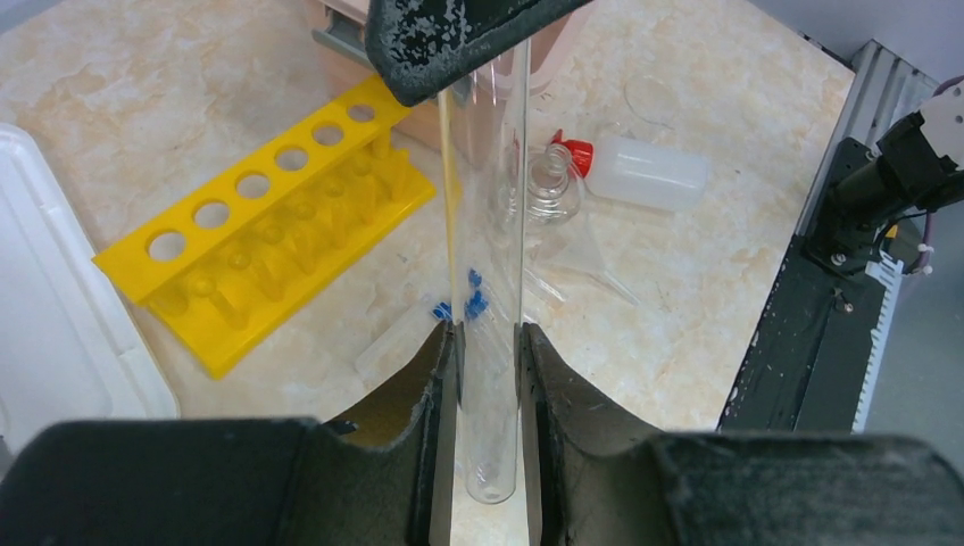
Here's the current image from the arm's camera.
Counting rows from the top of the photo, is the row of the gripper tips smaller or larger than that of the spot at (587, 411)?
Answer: Smaller.
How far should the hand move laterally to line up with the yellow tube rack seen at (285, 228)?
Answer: 16.4 centimetres to the left.
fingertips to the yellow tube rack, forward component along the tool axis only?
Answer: 20.0 centimetres.
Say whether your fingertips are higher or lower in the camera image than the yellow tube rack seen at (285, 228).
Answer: Lower.
